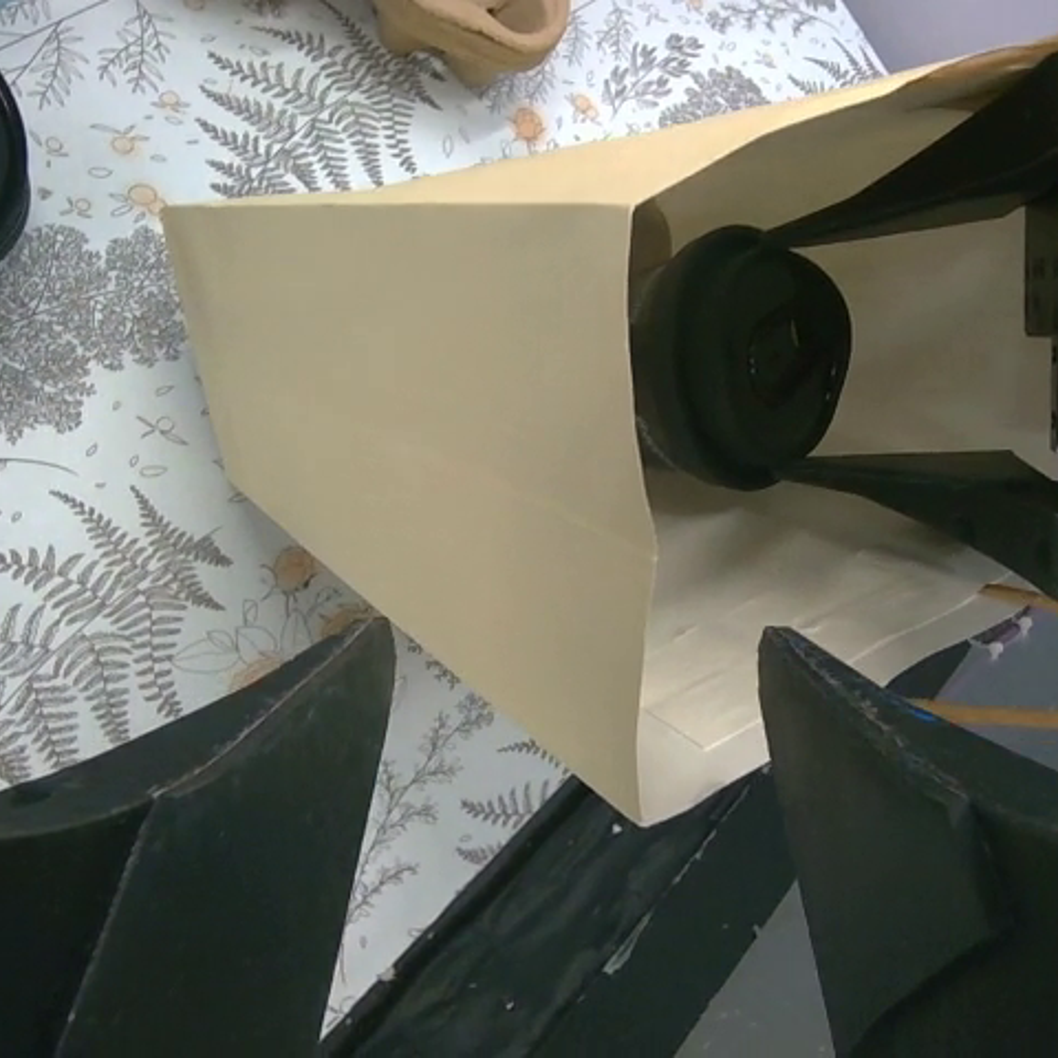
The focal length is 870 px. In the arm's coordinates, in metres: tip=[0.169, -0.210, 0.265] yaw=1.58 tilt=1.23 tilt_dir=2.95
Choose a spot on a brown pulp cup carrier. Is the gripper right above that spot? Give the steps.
Brown pulp cup carrier: at (488, 38)
Going straight down, the gripper lands at: (282, 732)
Error right in the image: about 0.045 m
Error up in the image: about 0.322 m
Image right, in the arm's axes = (cos(yaw), sin(yaw)) = (cos(1.58), sin(1.58)) = (-0.009, 1.000)
Image up, in the arm's axes = (-sin(yaw), cos(yaw)) = (-1.000, -0.009)
Move = error right * image right + error up * image up = 0.045 * (-0.009, 1.000) + 0.322 * (-1.000, -0.009) = (-0.322, 0.042) m
New position = tip + move = (0.169, -0.210) + (-0.322, 0.042) = (-0.153, -0.168) m
Distance to move = sqrt((-0.322)^2 + 0.042^2) = 0.325 m
Lined up (within 0.02 m)? 0.325 >= 0.02, so no
